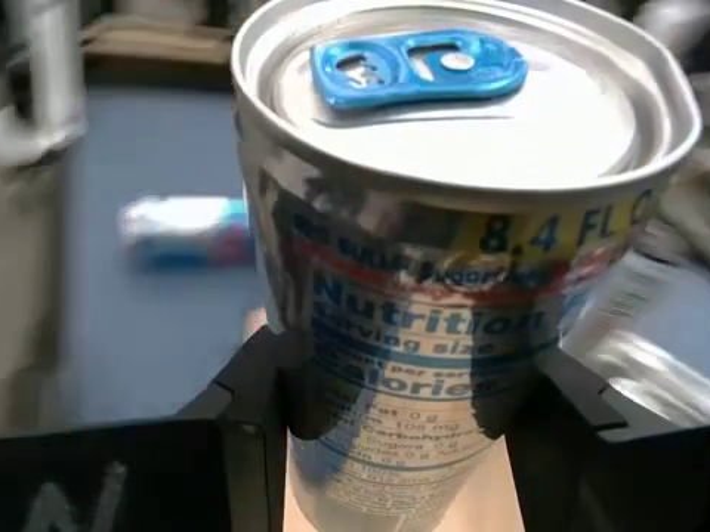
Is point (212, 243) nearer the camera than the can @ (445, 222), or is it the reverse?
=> The can @ (445, 222).
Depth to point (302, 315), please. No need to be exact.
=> About 70 mm.
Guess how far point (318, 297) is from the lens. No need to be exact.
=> About 66 mm.
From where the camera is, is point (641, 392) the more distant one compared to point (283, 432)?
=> Yes.
